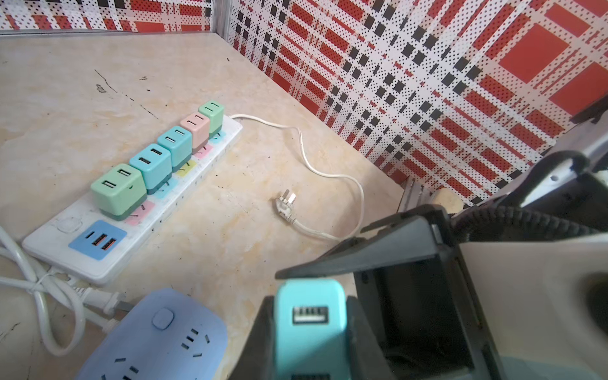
distance camera to pixel [255, 10]:
0.632 m
spatial distance pixel [280, 194] to pixel [232, 118]:
0.189 m
3D distance between pixel [255, 10] and pixel [217, 145]:
0.491 m
